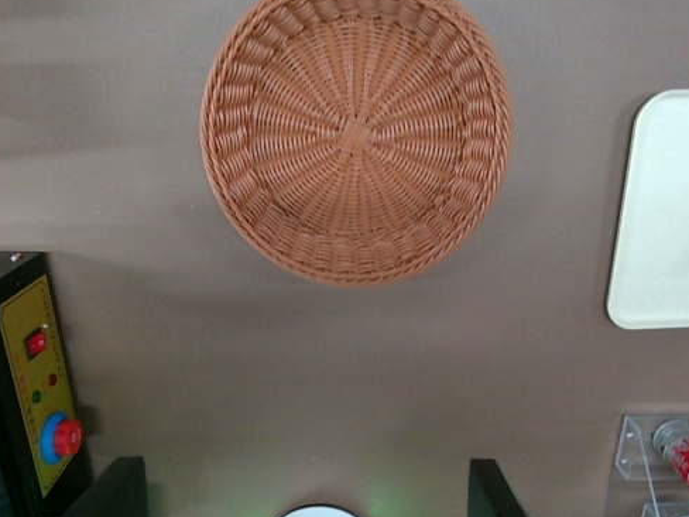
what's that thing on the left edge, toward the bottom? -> a black and yellow control box with buttons
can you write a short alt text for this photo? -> A top-down view of a grey-brown tabletop with a round wicker basket, a white tray and a control box around the edges.
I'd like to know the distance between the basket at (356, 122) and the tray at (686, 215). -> 380 millimetres.
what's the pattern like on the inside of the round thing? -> It's woven, with strands fanning out from a small square in the center.
